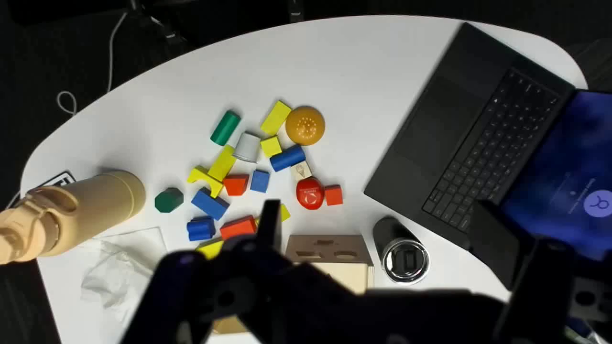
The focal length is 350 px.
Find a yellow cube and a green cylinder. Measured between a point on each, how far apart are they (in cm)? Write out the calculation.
Yellow cube: at (277, 116), depth: about 63.1 cm
Green cylinder: at (230, 120), depth: about 61.7 cm
Offset across the image: about 8.2 cm
Depth offset = 63.1 - 61.7 = 1.4 cm
Straight-line distance = sqrt(offset across the image^2 + depth offset^2) = sqrt(8.2^2 + 1.4^2) = 8.3 cm
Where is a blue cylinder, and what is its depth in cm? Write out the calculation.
Pixel: (292, 156)
Opposite edges: (271, 164), (303, 151)
Size in the image = sqrt((303 - 271)^2 + (164 - 151)^2) = 35 px
Physical size: about 6.2 cm
Distance from the camera = focal length * physical size / size in the image = 350 * 6.2 / 35 = 62.0 cm
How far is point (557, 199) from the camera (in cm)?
57.4
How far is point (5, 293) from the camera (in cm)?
165.0
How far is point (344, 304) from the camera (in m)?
0.084
